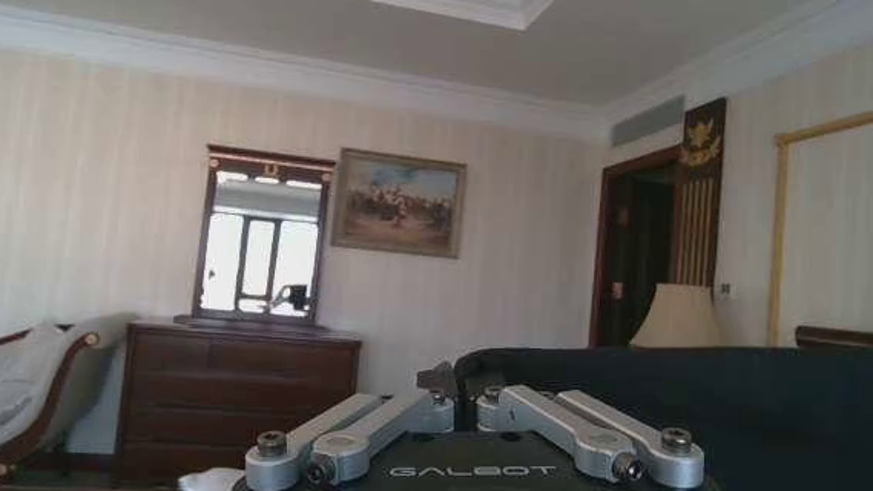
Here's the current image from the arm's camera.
I need the width of the framed painting. I need it in cm. Round it.
=> Approximately 81cm.
Which is more close to camera, the framed painting or the cream lampshade?
=> The cream lampshade.
Could you estimate how far the dark wooden dresser is from the camera? I need it in cm. Round it.
=> Approximately 307cm.
